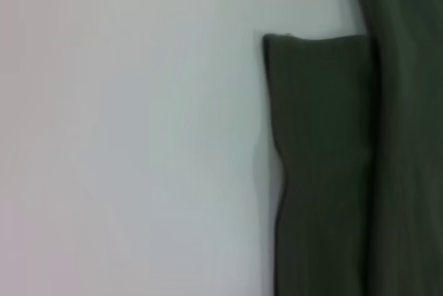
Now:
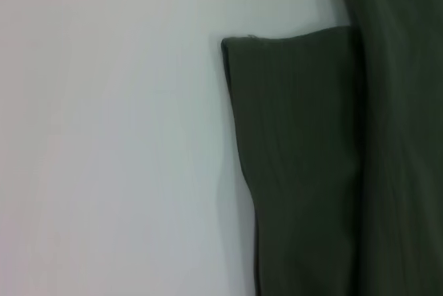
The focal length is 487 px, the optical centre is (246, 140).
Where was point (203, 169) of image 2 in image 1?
[243, 142]
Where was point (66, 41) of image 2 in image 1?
[140, 24]
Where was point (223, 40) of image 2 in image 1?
[265, 36]
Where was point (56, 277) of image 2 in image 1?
[126, 216]
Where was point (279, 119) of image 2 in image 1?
[307, 107]
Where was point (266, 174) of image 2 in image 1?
[295, 152]
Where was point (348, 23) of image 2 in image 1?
[366, 33]
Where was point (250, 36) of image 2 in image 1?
[287, 34]
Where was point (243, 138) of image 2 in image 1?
[278, 120]
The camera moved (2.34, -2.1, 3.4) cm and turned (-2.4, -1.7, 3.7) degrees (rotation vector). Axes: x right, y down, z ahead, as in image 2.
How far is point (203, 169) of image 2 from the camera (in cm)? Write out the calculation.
Match in image 1: (243, 142)
Lens distortion: small
With the camera's turn undone = (243, 142) rotated by (2.4, 1.7, -3.7) degrees = (257, 121)
Parallax in x = 257 - 203 = 54 px
Pixels from centre = 257 - 246 = 11 px
Depth = (focal length * move right - pixels from centre * move ahead) / parallax = (487 * 2.34 - 11 * 3.4) / 54 = (1139.58 - 37.4) / 54 = 1102.18 / 54 = 20.4 cm
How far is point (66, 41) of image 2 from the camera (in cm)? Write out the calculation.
Match in image 1: (140, 24)
Lens distortion: small
With the camera's turn undone = (140, 24) rotated by (2.4, 1.7, -3.7) degrees = (146, 10)
Parallax in x = 146 - 66 = 80 px
Pixels from centre = 146 - 246 = -100 px
Depth = (focal length * move right - pixels from centre * move ahead) / parallax = (487 * 2.34 - (-100) * 3.4) / 80 = (1139.58 - (-340)) / 80 = 1479.58 / 80 = 18.5 cm
